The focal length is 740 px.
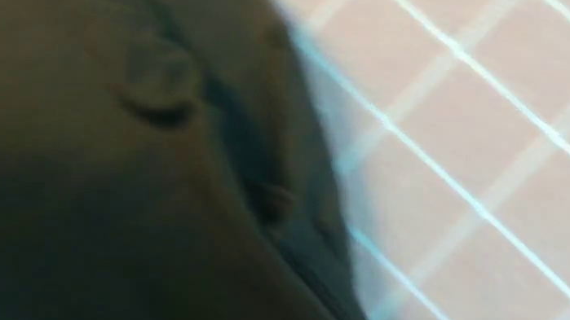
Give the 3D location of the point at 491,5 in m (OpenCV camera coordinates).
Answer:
(0.080, -0.060, 0.293)

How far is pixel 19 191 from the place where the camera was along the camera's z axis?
0.281m

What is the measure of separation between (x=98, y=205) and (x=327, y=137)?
0.090m

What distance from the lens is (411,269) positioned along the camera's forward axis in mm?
273

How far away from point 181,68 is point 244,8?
34 mm

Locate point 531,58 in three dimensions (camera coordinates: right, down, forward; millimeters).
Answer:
(94, -39, 287)

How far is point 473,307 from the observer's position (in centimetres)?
26.8

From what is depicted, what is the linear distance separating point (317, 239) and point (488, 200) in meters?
0.066

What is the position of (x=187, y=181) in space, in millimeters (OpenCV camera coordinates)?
(-36, 8, 275)

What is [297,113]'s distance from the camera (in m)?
0.272

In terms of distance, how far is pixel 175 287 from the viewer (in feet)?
0.890

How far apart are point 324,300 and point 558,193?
0.095 meters

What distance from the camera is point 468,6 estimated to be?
0.962 feet

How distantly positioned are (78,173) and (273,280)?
0.084m

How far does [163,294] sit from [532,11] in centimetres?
17.7

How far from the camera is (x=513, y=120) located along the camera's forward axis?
11.09 inches

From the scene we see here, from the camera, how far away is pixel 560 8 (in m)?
0.290

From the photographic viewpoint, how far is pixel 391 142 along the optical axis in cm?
28.4
